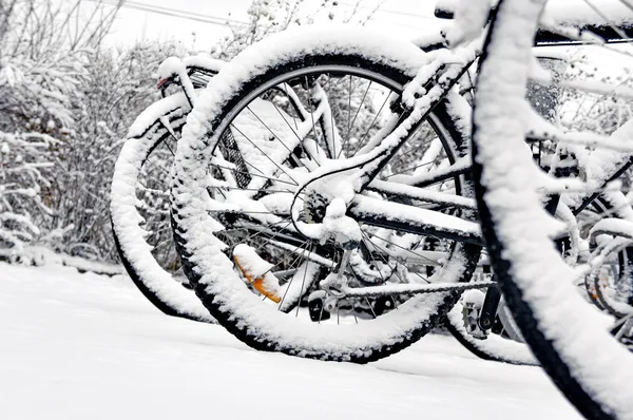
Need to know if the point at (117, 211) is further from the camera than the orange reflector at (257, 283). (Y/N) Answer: Y
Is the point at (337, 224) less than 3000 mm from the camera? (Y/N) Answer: Y
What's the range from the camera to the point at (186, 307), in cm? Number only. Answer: 274.5
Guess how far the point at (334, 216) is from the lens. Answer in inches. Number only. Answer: 80.3
